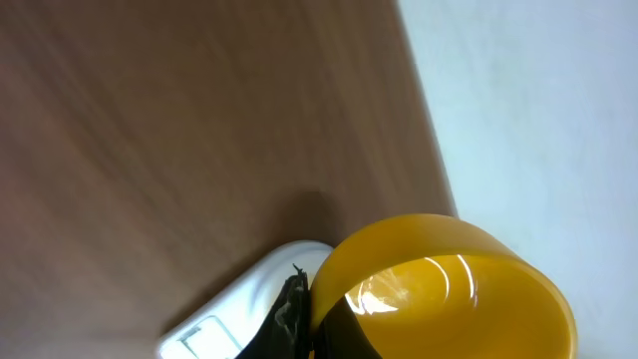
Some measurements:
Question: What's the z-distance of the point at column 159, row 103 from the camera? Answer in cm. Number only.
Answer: 30.8

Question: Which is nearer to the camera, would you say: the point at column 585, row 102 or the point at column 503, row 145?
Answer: point at column 585, row 102

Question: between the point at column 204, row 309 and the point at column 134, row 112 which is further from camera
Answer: point at column 204, row 309

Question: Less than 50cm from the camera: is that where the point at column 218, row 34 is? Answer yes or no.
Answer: Yes

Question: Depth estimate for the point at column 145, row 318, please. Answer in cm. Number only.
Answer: 32.4

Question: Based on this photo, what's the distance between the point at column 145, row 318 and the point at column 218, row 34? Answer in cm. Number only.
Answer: 29.9

